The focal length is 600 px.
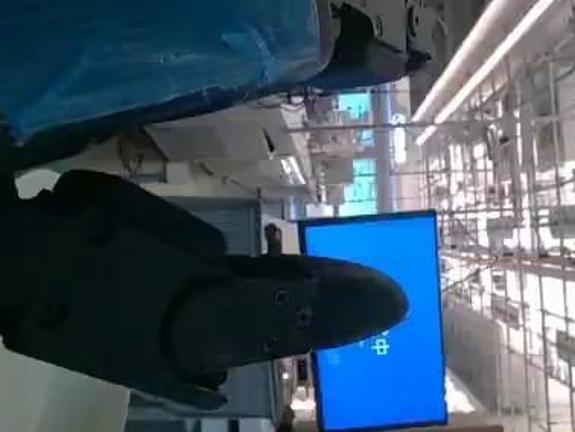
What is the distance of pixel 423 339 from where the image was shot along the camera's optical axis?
1.476 m

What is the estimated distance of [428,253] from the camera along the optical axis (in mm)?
1499

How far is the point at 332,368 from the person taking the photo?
1473 millimetres

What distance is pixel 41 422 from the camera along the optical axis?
0.438m

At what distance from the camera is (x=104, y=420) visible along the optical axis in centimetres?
45.0

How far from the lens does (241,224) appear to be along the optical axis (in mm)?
1216

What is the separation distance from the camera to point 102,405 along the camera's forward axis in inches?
17.97

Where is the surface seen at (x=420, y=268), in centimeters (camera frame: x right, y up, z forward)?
(33.9, -13.3, 149.5)

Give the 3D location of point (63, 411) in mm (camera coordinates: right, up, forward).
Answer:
(-163, -143, 451)

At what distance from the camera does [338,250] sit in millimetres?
1504

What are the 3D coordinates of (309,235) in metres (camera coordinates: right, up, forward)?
(0.058, -0.047, 1.508)

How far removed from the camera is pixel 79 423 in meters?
0.450
